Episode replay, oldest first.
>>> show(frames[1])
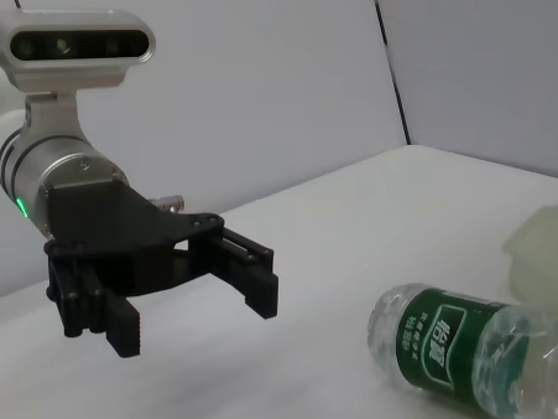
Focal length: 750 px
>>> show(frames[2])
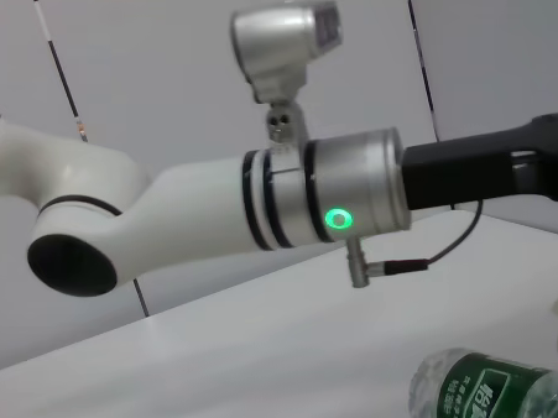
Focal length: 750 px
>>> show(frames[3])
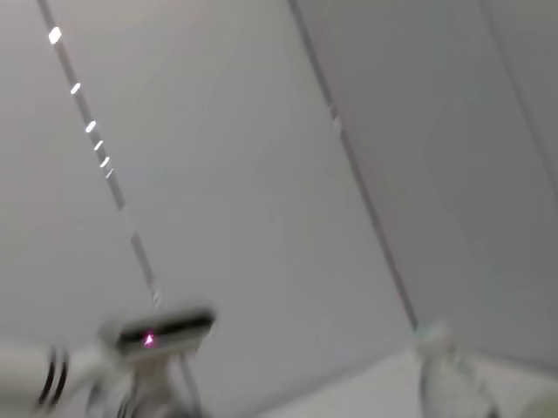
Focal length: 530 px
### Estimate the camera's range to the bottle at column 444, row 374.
Approx. 430 mm

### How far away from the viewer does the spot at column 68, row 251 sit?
Approx. 835 mm

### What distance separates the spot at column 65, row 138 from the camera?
Approx. 845 mm

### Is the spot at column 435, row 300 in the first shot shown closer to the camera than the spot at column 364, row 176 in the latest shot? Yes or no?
Yes

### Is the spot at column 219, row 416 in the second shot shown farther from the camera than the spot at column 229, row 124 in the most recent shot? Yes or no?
No

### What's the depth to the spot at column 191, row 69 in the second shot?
Approx. 862 mm

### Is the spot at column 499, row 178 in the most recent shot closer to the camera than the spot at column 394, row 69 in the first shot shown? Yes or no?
Yes

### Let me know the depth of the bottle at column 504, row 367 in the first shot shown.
Approx. 388 mm

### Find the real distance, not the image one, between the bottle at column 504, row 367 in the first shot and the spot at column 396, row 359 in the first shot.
Approx. 71 mm

